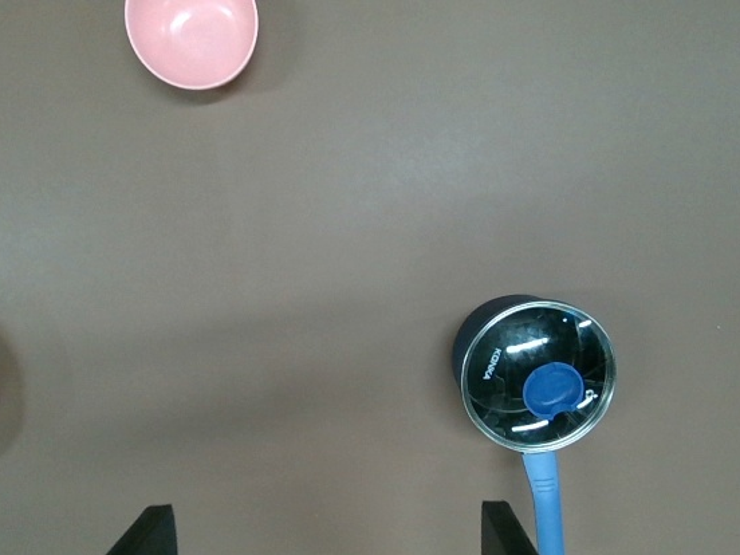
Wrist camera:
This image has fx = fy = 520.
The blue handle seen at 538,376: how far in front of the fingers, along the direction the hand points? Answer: 0.369 metres.
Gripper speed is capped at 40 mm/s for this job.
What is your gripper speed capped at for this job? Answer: 40 mm/s
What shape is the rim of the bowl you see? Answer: Round
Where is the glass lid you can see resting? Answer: The glass lid is on top of the dark pot.
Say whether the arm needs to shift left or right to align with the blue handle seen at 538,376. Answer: Right.
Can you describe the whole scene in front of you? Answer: I'm looking down at a plain grey-brown surface with a pink bowl near the top edge and a small dark pot toward the lower right. The pot has a blue handle and a clear lid with a blue knob. Two dark gripper fingers poke in at the bottom of my view.
